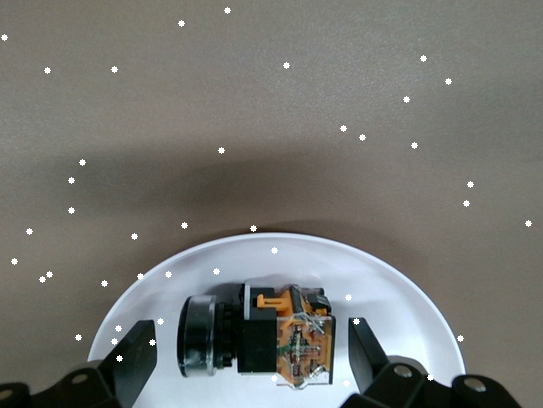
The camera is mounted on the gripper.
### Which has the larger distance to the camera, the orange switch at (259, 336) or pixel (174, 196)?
pixel (174, 196)

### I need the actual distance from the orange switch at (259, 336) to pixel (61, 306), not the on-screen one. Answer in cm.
11 cm

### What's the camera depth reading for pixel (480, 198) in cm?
15 cm

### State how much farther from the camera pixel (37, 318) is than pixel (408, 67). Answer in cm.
3 cm

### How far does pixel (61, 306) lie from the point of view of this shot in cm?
17 cm

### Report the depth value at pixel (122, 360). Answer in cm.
12 cm

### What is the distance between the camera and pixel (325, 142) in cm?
15 cm

